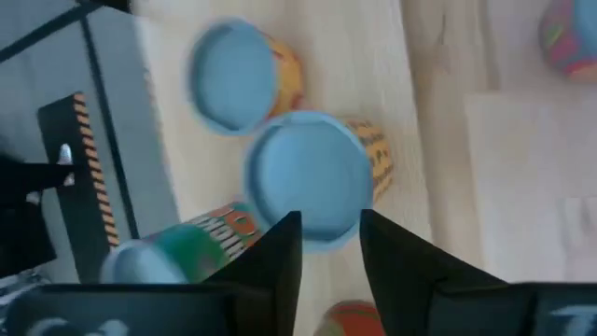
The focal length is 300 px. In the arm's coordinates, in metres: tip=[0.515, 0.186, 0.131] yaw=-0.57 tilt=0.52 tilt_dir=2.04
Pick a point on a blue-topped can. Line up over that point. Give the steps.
Blue-topped can: pixel (308, 177)
Spot straight below the gripper: (354, 207)
Gap right in the image ≈ -0.022 m
Gap up in the image ≈ 0.012 m
Image right, in the arm's axes = (cos(yaw), sin(yaw)) = (cos(-0.57), sin(-0.57)) = (0.842, -0.540)
Image up, in the arm's axes = (-sin(yaw), cos(yaw)) = (0.540, 0.842)
Move = gap right × image right + gap up × image up = -0.022 × (0.842, -0.540) + 0.012 × (0.540, 0.842) = (-0.012, 0.022) m
Target = tip + move = (0.515, 0.186) + (-0.012, 0.022) = (0.503, 0.208) m
Length of the move = √((-0.012)² + 0.022²) = 0.025 m
Lined up before moving (within 0.02 m)? 0.025 ≥ 0.02, so no
